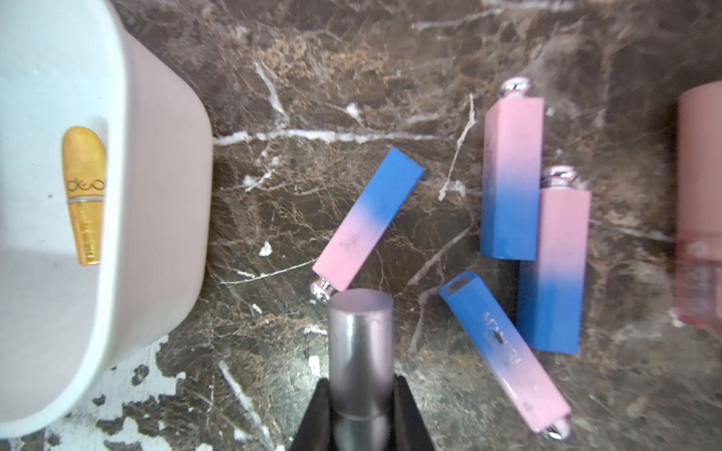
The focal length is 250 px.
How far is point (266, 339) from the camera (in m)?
0.149
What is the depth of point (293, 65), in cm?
14.7
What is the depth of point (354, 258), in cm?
12.4
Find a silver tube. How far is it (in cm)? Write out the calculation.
Location: (359, 309)
Endpoints: (329, 370), (393, 369)
Span in the image = √((393 − 329)² + (370 − 369)²) = 64 px
True span ≈ 2.0 cm
Distance = focal length × true span ÷ span in the image = 250 × 2.0 ÷ 64 = 7.8 cm
